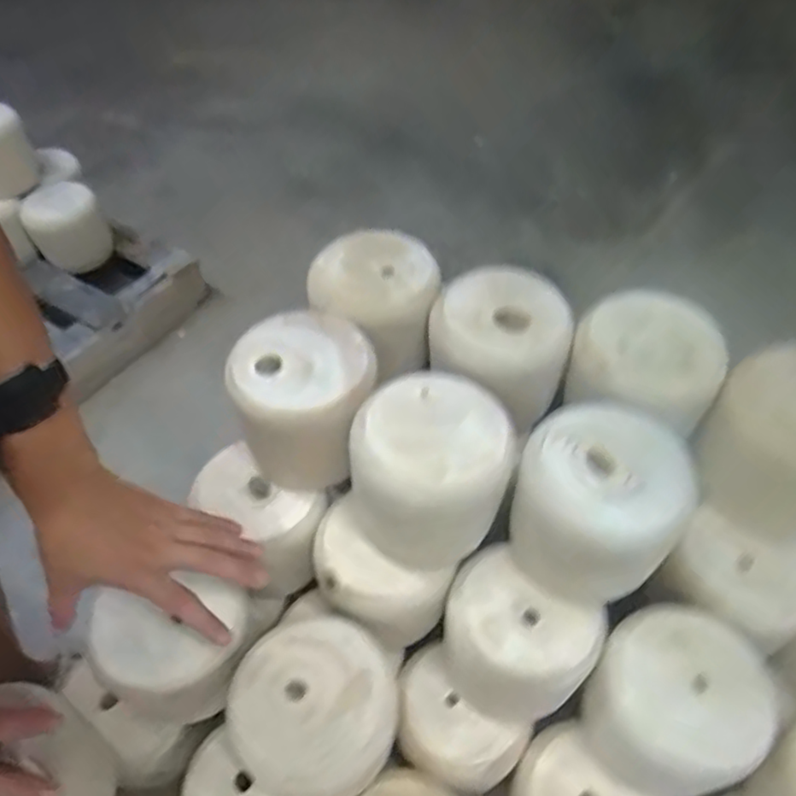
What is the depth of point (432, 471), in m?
0.537
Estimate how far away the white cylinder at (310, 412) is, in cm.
66.0
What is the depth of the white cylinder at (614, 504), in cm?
57.3
